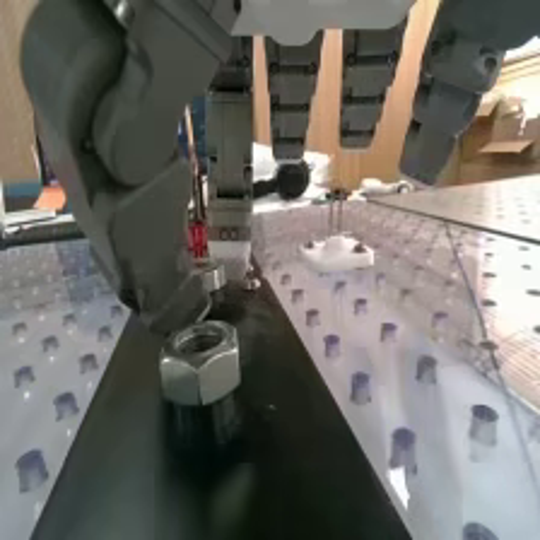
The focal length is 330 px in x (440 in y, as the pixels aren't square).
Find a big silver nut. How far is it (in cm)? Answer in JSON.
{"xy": [198, 365], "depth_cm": 7.4}
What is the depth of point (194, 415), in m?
0.078
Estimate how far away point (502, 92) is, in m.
2.762
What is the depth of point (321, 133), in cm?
253.4
